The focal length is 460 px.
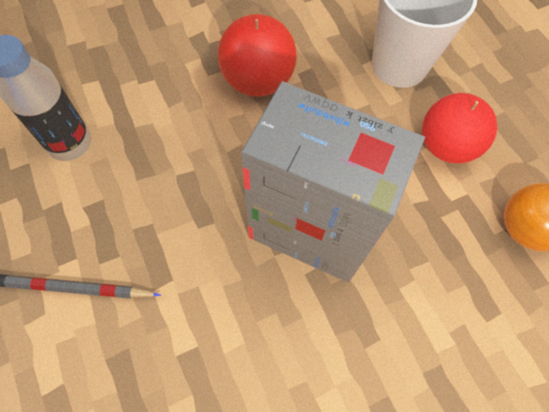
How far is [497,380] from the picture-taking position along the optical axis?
0.37 metres

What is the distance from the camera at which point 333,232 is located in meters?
0.32

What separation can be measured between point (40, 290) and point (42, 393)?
8.3cm

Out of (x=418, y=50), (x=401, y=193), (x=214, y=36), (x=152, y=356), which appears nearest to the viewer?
(x=401, y=193)

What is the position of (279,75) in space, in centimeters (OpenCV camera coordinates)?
(0.5, -12.5, 43.7)

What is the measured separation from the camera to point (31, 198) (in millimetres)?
430

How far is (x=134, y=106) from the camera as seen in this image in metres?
0.47

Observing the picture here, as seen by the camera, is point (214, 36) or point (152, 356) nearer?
point (152, 356)

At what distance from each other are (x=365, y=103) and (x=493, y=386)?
0.950 feet

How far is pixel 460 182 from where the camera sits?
446mm

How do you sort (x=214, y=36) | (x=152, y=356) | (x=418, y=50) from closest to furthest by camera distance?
(x=152, y=356) < (x=418, y=50) < (x=214, y=36)

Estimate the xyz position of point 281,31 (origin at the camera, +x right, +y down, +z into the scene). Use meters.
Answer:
(0.007, -0.164, 0.431)

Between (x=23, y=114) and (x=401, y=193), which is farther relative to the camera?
(x=23, y=114)

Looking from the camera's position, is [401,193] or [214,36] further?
[214,36]

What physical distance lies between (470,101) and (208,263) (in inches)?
10.89

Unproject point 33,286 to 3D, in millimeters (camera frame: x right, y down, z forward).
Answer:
(-204, 68, 388)

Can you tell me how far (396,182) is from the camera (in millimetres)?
270

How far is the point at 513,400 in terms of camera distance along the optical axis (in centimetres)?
36.8

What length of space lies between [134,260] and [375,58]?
318mm

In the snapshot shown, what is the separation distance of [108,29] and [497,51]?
0.44 meters

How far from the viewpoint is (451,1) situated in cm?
44.5

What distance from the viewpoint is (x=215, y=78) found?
19.32 inches

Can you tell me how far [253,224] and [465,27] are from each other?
0.36 m
